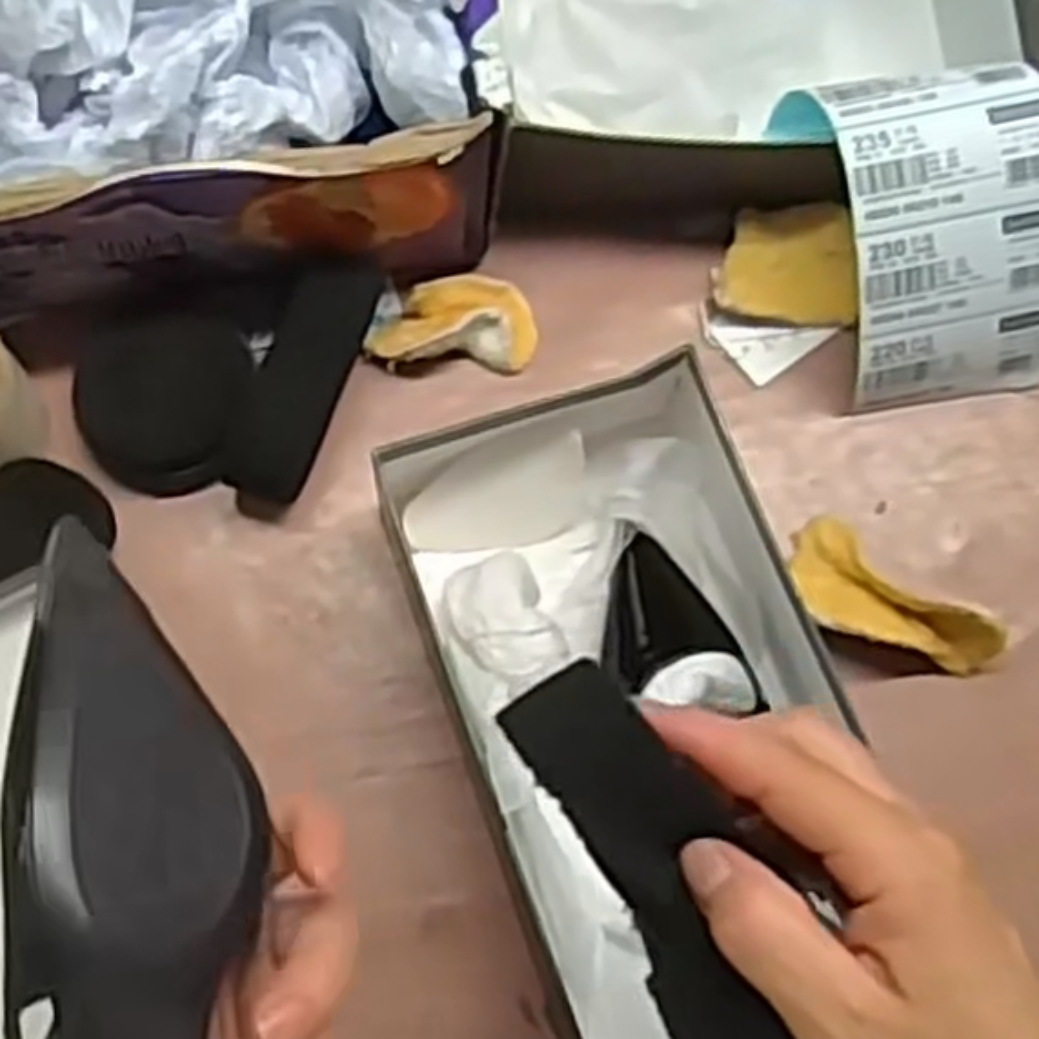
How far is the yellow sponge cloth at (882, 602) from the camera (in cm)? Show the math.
Opposite edges: (793, 536), (994, 663)
Physical span ≈ 11.1 cm
Span in pixels = √((994 − 793)² + (663 − 536)²) = 238 px
Focal length ≈ 1340 px
Distance from the camera = focal length × physical span / span in pixels = 1340 × 11.1 / 238 = 62.5 cm
